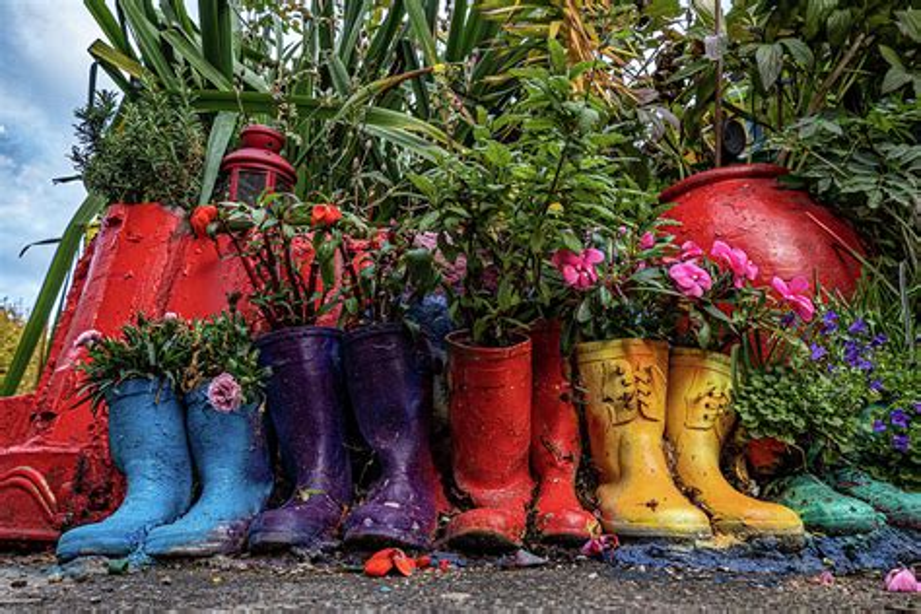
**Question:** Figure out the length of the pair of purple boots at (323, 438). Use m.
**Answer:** 0.27 metres.

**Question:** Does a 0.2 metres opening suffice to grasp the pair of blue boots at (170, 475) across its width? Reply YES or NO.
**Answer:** NO.

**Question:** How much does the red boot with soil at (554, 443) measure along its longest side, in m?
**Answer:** 0.28 metres.

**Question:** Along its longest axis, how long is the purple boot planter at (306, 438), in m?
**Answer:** 0.28 metres or so.

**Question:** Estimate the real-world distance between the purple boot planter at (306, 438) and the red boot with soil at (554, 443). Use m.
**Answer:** I'd say 0.32 metres.

